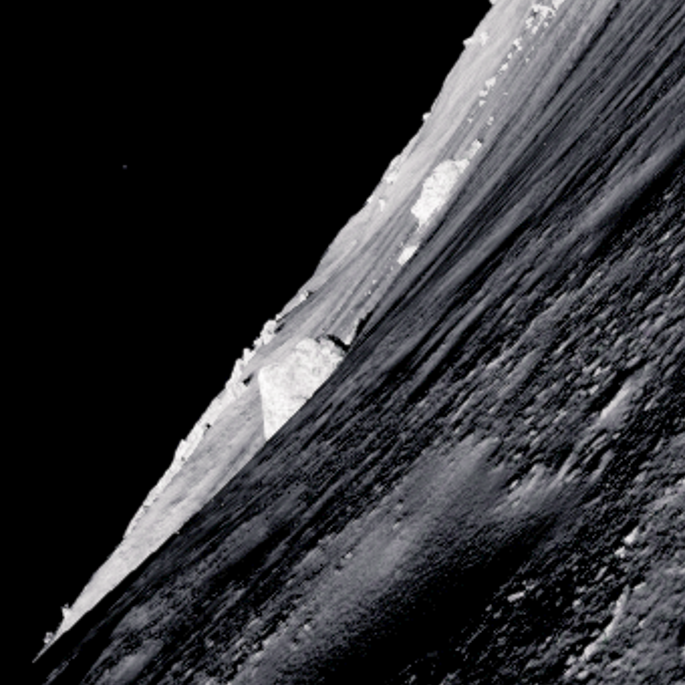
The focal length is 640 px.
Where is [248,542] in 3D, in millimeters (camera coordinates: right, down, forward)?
(-915, 1900, 6616)

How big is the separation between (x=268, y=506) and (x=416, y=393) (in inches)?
118

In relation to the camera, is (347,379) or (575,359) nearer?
(575,359)

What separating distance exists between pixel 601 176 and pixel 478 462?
10.6 feet

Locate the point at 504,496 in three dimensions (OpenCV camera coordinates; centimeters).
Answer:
(54, 49, 221)

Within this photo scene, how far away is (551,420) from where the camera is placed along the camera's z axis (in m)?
2.34

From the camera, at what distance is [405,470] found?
3608 millimetres

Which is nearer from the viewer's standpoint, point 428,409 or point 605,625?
point 605,625

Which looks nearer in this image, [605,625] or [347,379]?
[605,625]

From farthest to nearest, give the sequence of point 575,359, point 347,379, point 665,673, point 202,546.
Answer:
point 347,379 > point 202,546 > point 575,359 > point 665,673

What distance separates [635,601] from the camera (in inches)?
50.8

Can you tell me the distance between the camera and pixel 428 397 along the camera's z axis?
15.1 feet

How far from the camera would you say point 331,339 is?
33.0 meters

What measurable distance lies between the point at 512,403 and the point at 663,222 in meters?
1.04

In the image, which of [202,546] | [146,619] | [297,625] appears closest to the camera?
[297,625]

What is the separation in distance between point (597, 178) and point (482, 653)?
14.2 feet

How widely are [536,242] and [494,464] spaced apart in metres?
3.27

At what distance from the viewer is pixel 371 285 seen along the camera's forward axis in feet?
219

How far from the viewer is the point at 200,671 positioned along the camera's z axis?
396cm

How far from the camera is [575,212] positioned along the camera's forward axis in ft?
15.8

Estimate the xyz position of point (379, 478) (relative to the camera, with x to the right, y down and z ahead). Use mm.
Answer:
(225, 786, 4023)

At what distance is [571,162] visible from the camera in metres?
7.44

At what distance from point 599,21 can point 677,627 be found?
37.9 m
